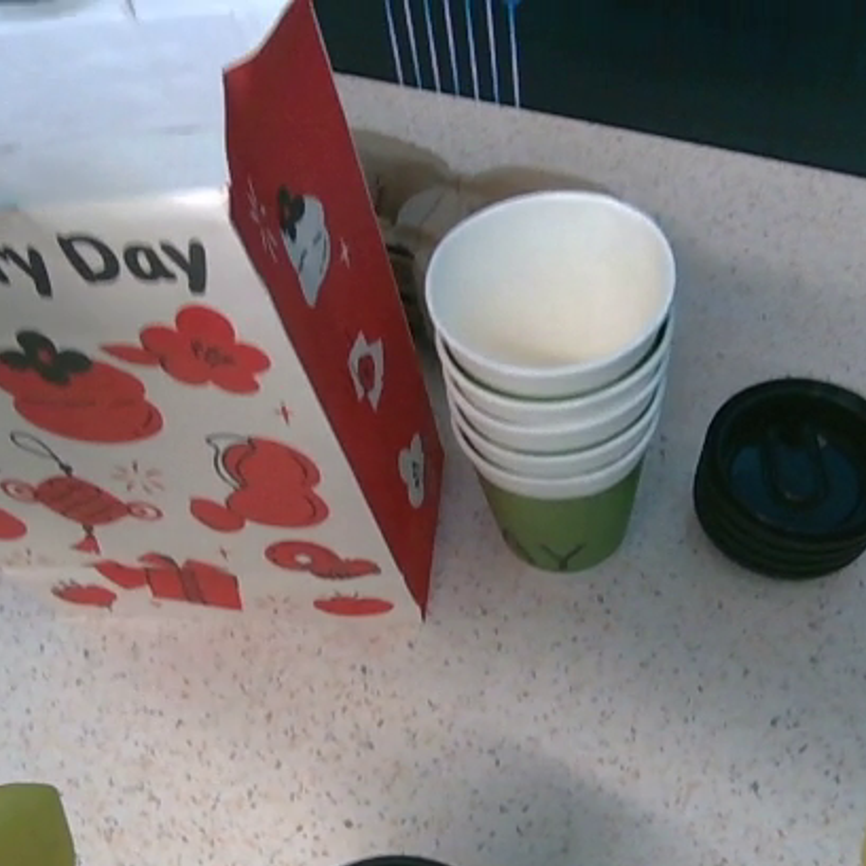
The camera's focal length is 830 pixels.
<question>Would shifting the cup a little to the left in the picture bring it closer to the round black plastic lid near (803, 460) there?</question>
<answer>no</answer>
<question>An instruction says 'move ___ from the round black plastic lid to reach the cup' in the camera's view. Which word would make it wrong, right or left?</question>
<answer>right</answer>
<question>If I add a logo on one half, which half keeps it off the part of the paper bag near (113, 348), left or right?</question>
<answer>right</answer>
<question>Which of the cup or the round black plastic lid survives longer if the picture is cropped upward from its bottom?</question>
<answer>the cup</answer>
<question>If a gradient fades the image to black at its bottom edge, which of the cup or the round black plastic lid would be dimmed more?</question>
<answer>the round black plastic lid</answer>
